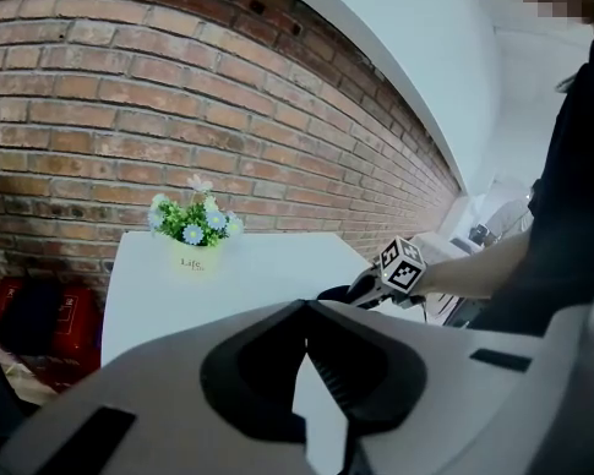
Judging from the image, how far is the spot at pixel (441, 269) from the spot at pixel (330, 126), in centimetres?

52.8 cm

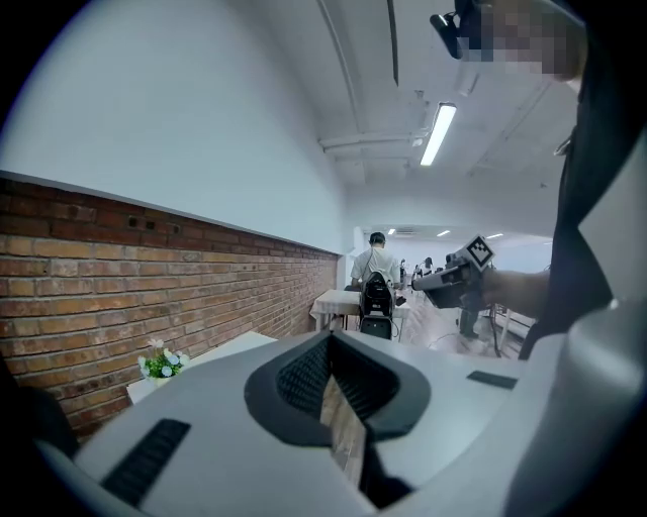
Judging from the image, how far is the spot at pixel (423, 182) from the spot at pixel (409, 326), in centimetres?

315.8 cm

